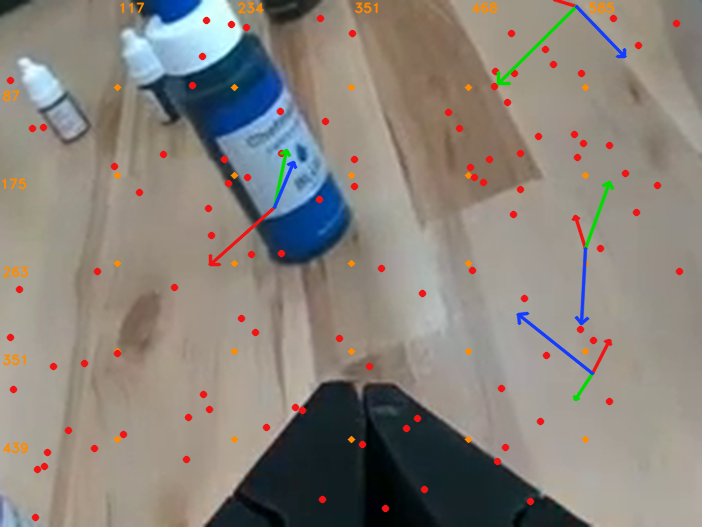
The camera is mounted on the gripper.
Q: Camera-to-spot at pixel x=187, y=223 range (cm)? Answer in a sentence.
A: It's roughly 36.7 centimetres from the lens.
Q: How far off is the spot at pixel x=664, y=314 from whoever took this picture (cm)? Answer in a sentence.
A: The camera is 24.5 centimetres from the spot at pixel x=664, y=314.
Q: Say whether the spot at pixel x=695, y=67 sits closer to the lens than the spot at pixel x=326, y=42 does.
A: yes
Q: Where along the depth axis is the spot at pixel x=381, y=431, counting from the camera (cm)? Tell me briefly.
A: About 8.8 centimetres.
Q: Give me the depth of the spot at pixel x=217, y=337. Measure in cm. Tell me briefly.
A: 30.9 centimetres from the camera.
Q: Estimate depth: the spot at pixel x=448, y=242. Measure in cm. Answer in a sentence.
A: It's roughly 29.7 centimetres from the lens.
